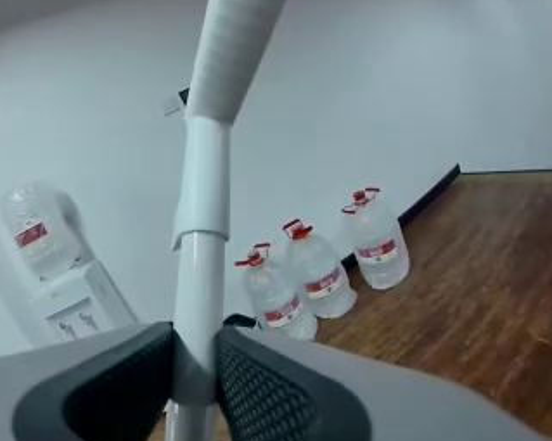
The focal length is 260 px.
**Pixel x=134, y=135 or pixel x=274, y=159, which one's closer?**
pixel x=134, y=135

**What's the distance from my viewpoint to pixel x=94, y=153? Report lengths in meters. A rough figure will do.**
1.06 m

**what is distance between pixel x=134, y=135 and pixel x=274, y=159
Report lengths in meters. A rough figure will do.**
0.77 m

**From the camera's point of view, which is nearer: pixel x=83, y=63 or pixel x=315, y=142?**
pixel x=83, y=63

